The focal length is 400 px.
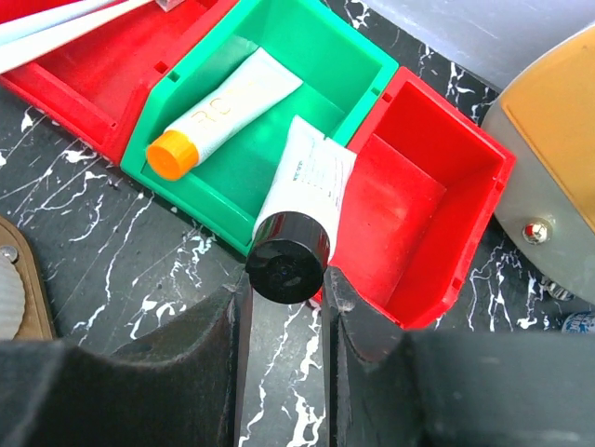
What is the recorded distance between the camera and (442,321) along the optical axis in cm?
35.3

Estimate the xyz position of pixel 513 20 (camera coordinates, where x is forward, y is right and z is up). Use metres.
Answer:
(0.386, 0.211, 0.198)

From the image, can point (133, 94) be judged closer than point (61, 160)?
Yes

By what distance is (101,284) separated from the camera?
28.9cm

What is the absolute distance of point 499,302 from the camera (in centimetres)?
37.4

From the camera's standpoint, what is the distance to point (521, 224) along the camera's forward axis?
0.35 m

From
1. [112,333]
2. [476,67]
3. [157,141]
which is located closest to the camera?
[157,141]

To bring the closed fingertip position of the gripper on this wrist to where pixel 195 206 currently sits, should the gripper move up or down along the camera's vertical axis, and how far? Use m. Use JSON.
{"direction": "up", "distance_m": 0.031}

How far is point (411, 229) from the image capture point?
36.3cm

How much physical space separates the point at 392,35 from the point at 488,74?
0.12 m

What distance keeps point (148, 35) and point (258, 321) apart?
0.833 feet

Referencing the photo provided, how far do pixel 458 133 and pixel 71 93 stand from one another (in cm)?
28.4

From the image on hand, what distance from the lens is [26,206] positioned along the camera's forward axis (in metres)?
0.29

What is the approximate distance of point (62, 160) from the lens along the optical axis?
30.2cm

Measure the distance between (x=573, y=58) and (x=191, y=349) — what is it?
0.952 ft

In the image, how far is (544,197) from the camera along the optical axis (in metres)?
0.32

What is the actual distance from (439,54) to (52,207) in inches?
15.54

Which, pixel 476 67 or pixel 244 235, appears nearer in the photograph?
pixel 244 235

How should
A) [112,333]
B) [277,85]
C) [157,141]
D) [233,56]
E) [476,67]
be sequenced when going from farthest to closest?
[476,67] → [277,85] → [233,56] → [112,333] → [157,141]

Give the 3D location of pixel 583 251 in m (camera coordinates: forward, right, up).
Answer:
(0.315, 0.230, -0.023)

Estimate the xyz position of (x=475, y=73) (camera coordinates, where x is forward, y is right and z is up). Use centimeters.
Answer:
(45.2, 20.3, 17.1)

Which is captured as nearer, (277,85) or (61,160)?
(61,160)

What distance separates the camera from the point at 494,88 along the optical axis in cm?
45.8

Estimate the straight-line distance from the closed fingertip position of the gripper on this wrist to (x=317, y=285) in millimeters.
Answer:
17

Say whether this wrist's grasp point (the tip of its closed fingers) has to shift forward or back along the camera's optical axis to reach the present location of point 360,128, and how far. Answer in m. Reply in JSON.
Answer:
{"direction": "forward", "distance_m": 0.134}

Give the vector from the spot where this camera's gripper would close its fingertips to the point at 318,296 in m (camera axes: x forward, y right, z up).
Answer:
(0.168, 0.020, -0.038)

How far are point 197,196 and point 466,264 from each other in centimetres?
19.4
